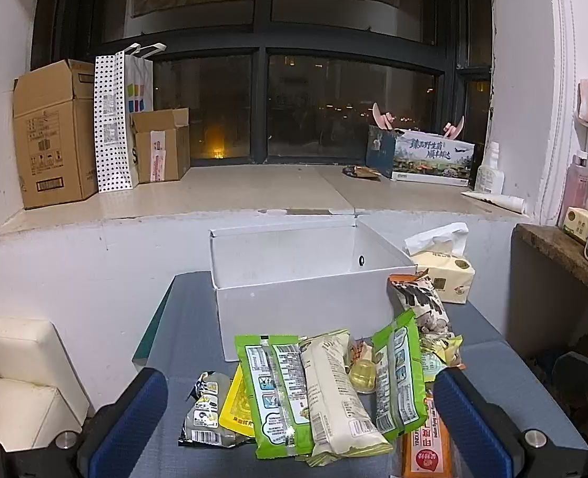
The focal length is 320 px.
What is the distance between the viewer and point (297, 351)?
368 millimetres

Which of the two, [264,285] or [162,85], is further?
[162,85]

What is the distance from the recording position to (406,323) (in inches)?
14.23

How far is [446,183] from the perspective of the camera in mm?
992

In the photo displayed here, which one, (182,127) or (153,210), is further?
(182,127)

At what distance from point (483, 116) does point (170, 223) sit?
1080 millimetres

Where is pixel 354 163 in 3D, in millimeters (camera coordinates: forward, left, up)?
(1179, -225, 287)

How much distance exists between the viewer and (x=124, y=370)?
743 millimetres

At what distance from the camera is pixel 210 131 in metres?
1.093

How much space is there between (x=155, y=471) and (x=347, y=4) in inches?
53.13

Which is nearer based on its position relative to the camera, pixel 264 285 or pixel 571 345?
pixel 264 285

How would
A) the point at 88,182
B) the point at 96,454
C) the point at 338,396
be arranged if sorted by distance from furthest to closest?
the point at 88,182 → the point at 338,396 → the point at 96,454

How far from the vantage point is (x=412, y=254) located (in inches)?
22.65

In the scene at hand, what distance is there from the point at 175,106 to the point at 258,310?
3.068 ft

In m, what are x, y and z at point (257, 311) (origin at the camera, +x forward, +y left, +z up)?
(0.401, 0.046, -0.091)

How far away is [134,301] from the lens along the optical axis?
2.193 feet

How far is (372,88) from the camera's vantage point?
1.099 meters

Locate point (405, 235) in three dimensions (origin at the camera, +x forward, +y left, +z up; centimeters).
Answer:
(69.7, -24.9, 1.2)

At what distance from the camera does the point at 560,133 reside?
2.071ft

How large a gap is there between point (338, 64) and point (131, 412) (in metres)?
1.215

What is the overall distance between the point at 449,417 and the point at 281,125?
3.741ft

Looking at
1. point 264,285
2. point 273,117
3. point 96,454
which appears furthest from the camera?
point 273,117

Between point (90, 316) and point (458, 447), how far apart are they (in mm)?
820
